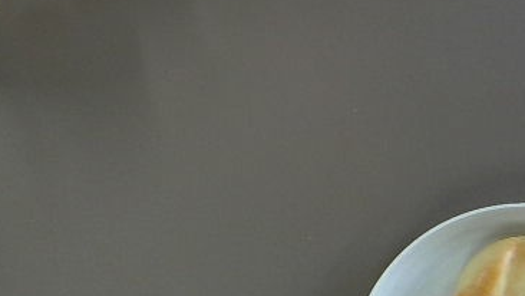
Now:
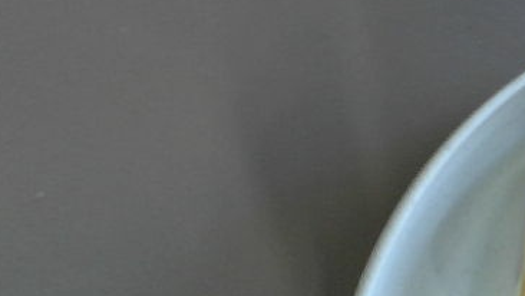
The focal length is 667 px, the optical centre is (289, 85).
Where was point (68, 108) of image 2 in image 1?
[279, 212]
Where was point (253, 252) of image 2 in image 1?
[351, 270]
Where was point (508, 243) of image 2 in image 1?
[454, 268]
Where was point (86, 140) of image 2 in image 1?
[286, 224]
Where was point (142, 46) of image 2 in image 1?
[308, 188]
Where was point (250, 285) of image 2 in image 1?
[350, 284]
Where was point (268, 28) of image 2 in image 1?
[355, 181]
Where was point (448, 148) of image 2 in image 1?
[428, 229]
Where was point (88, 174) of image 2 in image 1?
[287, 238]
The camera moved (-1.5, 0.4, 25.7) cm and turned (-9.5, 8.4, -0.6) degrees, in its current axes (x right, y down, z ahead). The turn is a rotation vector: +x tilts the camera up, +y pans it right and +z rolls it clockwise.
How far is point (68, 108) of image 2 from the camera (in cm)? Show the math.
Same point in image 1: (279, 212)
Lens distortion: small
Corrected for the turn = (279, 212) rotated by (9.5, -8.4, 0.6) degrees = (180, 100)
Parallax in x = 180 - 68 = 112 px
Pixels from centre = 180 - 289 = -109 px
Depth = (focal length · move right - pixels from centre · move ahead) / parallax = (667 · (-1.5) - (-109) · 25.7) / 112 = (-1000.5 - (-2801.3)) / 112 = 1800.8 / 112 = 16.1 cm
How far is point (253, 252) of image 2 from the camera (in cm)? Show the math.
Same point in image 1: (351, 270)
Lens distortion: small
Corrected for the turn = (351, 270) rotated by (9.5, -8.4, 0.6) degrees = (251, 155)
Parallax in y = 155 - 252 = -97 px
Pixels from centre = 155 - 85 = 70 px
Depth = (focal length · move down - pixels from centre · move ahead) / parallax = (667 · 0.4 - 70 · 25.7) / (-97) = (266.8 - 1799) / (-97) = -1532.2 / (-97) = 15.8 cm
